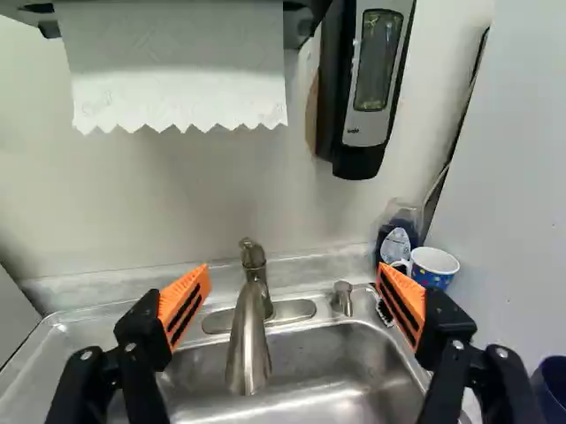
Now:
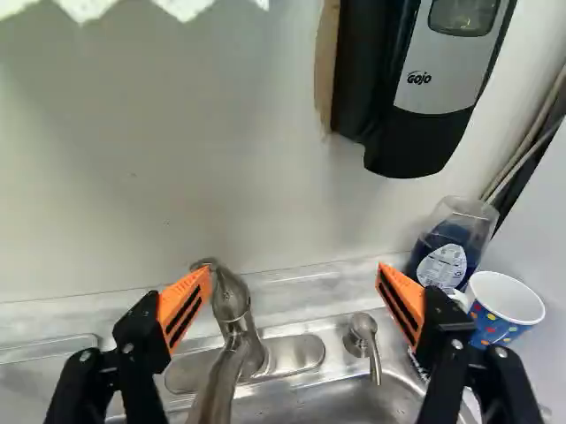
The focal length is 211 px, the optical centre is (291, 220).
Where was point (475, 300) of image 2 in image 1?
[414, 263]
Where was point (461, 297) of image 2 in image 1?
[406, 263]
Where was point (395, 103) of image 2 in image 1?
[343, 142]
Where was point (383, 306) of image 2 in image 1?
[360, 282]
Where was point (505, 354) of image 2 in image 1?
on the gripper
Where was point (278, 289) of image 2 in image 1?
[282, 265]
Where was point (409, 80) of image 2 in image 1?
[348, 132]
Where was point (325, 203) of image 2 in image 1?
[314, 202]
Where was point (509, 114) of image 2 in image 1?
[428, 144]
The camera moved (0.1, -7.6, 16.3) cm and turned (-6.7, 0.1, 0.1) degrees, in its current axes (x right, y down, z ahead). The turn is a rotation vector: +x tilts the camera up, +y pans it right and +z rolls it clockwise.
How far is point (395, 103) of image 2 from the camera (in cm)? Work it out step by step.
Match in image 1: (343, 142)
Lens distortion: small
Corrected for the turn = (343, 142) rotated by (6.7, -0.1, -0.1) degrees = (345, 112)
Disparity in x = 345 - 395 = -50 px
Pixels from centre = 345 - 291 = 54 px
Depth = (focal length * move right - pixels from centre * move ahead) / disparity = (211 * 0.1 - 54 * 16.3) / (-50) = (21.1 - 880.2) / (-50) = -859.1 / (-50) = 17.2 cm
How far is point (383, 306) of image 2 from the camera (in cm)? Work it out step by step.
Match in image 1: (360, 282)
Lens distortion: small
Corrected for the turn = (360, 282) rotated by (6.7, -0.1, -0.1) degrees = (358, 256)
Disparity in y = 256 - 306 = -50 px
Pixels from centre = 256 - 220 = 36 px
Depth = (focal length * move down - pixels from centre * move ahead) / disparity = (211 * (-7.6) - 36 * 16.3) / (-50) = (-1603.6 - 586.8) / (-50) = -2190.4 / (-50) = 43.8 cm
